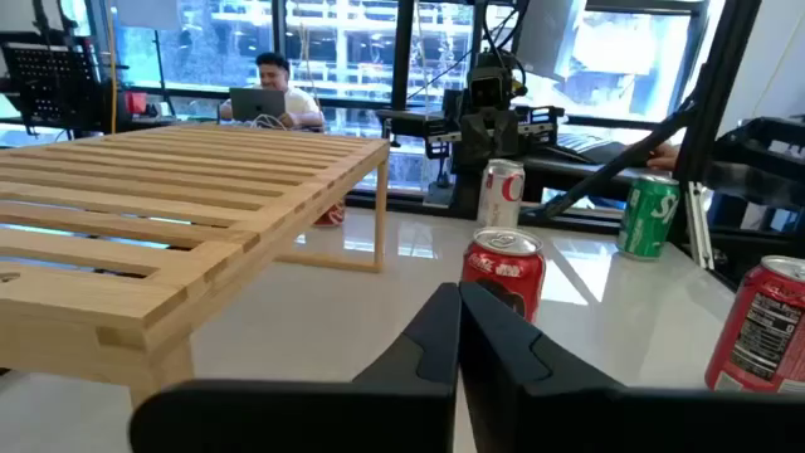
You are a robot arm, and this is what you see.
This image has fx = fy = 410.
On which side should I place a label so it sits over the green can at (652, 205), right or left?
right
If the wrist camera rolled 180 degrees about its lens axis, on which side of the green can at (652, 205) would the red can at (505, 262) appear, right or left?
right
